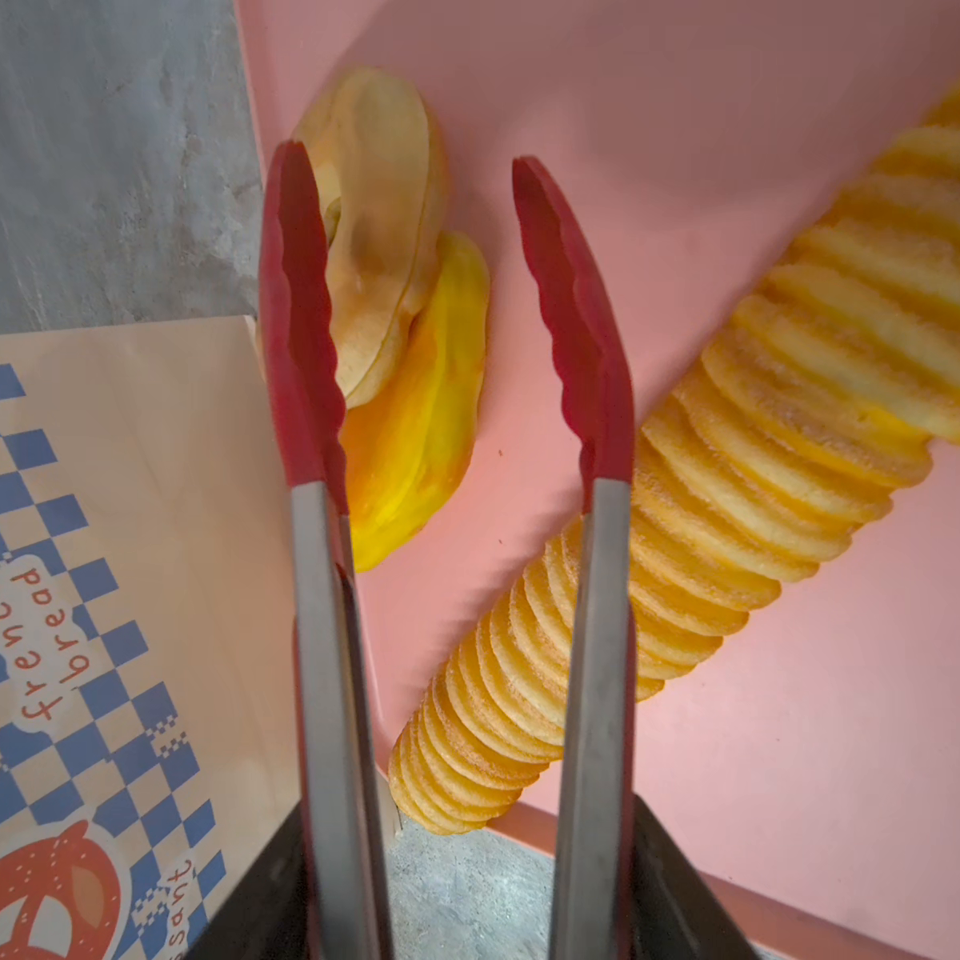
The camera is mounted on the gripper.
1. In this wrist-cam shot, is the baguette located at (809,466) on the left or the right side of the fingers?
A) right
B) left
A)
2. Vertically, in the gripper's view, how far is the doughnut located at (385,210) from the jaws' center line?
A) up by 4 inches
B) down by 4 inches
A)
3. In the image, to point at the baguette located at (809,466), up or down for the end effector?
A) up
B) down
A)
